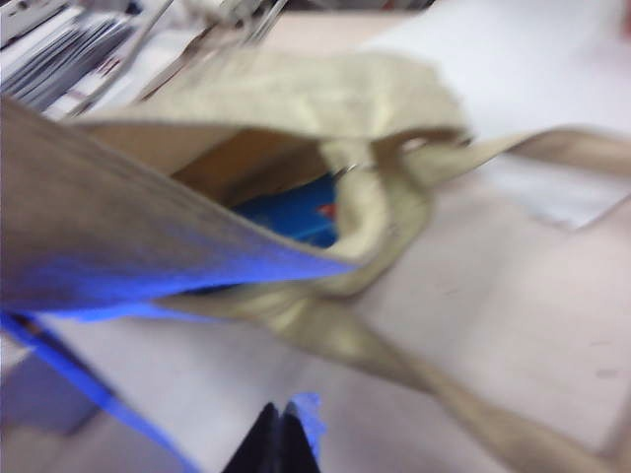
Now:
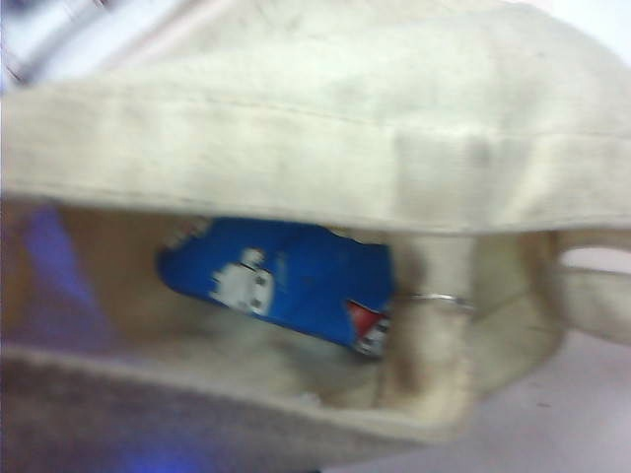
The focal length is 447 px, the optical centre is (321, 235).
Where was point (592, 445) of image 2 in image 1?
[477, 304]
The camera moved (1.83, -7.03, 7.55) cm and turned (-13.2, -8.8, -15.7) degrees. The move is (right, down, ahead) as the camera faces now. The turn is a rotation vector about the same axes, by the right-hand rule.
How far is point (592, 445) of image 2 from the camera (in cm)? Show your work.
In image 1: (477, 304)
Lens distortion: small
With the camera's turn undone = (477, 304) rotated by (13.2, 8.8, 15.7) degrees = (542, 254)
Shift in y = 254 - 445 = -191 px
Pixels from centre = 254 - 235 = 19 px
Depth = (focal length * move down - pixels from centre * move ahead) / shift = (447 * (-7.03) - 19 * 7.55) / (-191) = (-3142.41 - 143.45) / (-191) = -3285.86 / (-191) = 17.2 cm
